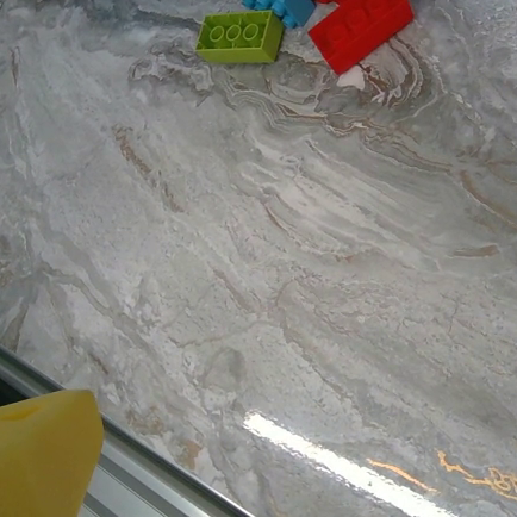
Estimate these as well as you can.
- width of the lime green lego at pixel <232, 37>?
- approx. 3.5 cm
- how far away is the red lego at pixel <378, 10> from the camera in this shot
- approx. 30.0 cm
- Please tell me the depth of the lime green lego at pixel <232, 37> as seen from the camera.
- approx. 34.8 cm
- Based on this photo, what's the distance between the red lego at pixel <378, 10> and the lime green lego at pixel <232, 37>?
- approx. 11.4 cm
